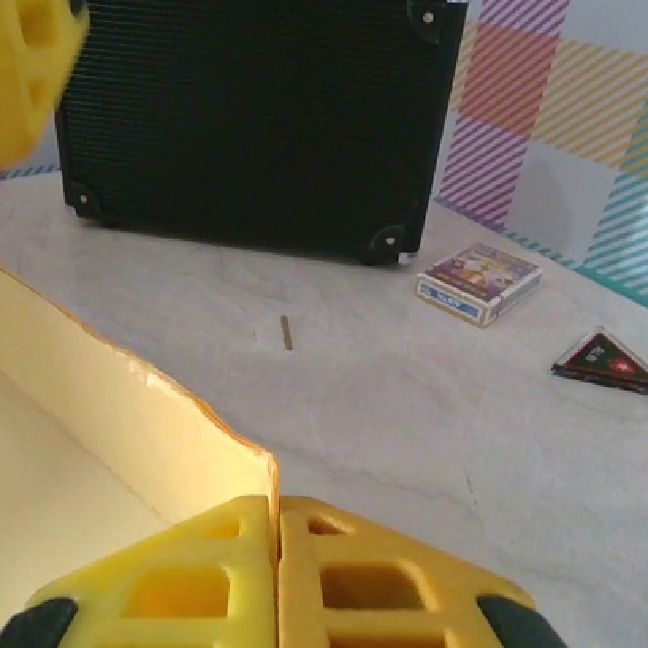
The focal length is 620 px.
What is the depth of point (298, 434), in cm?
34.0
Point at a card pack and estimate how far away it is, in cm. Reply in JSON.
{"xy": [479, 282], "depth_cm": 45.4}
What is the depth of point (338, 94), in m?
0.427
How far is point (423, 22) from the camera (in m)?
0.392
